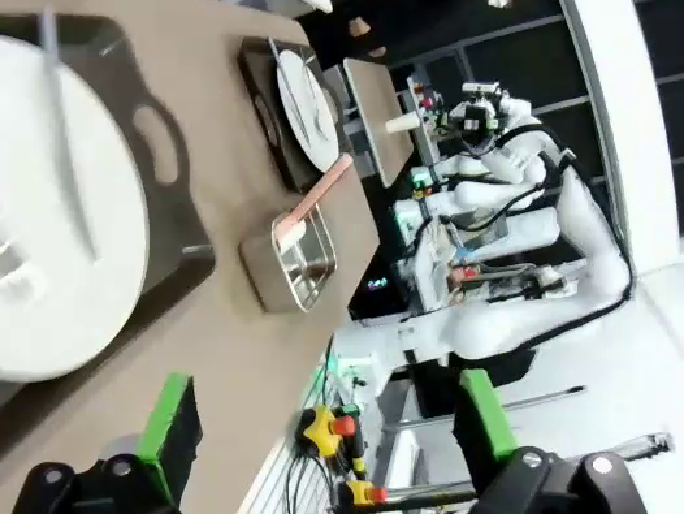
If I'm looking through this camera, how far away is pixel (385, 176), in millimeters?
2057 mm

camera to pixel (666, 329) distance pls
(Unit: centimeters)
333.2 cm

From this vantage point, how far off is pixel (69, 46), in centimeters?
35.2 cm

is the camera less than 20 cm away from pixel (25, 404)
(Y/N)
N

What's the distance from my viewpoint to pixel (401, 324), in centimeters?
111.2 cm

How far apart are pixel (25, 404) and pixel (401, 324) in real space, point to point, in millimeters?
926 mm

